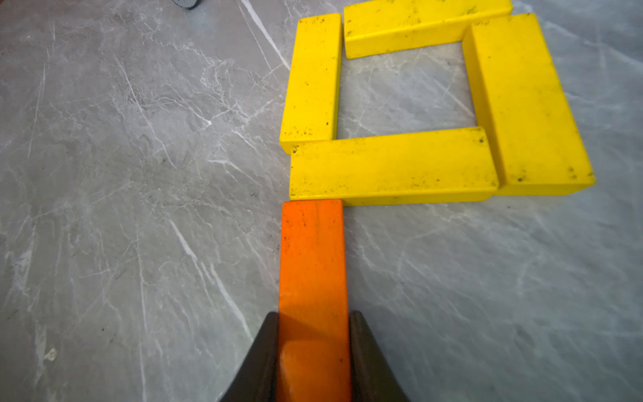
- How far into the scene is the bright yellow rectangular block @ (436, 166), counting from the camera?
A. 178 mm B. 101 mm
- B. 101 mm
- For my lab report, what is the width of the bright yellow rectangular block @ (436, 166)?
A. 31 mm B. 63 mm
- A. 31 mm
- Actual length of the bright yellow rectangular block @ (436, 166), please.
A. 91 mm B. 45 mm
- A. 91 mm
